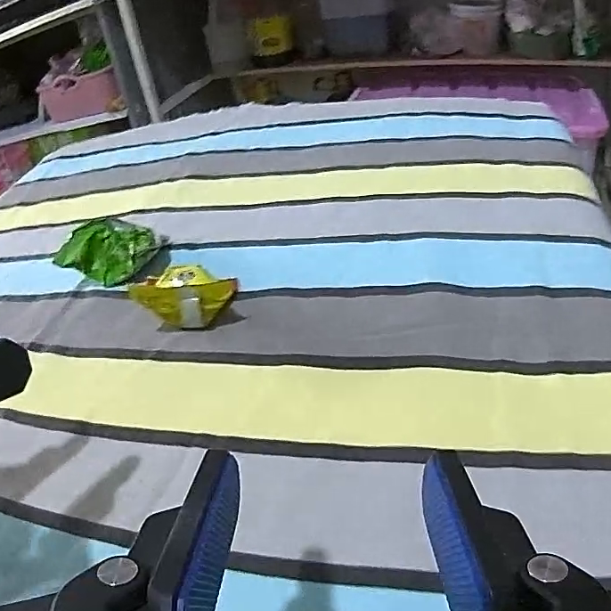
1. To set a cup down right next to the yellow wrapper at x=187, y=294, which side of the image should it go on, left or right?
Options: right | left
left
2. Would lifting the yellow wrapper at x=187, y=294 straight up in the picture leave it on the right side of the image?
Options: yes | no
no
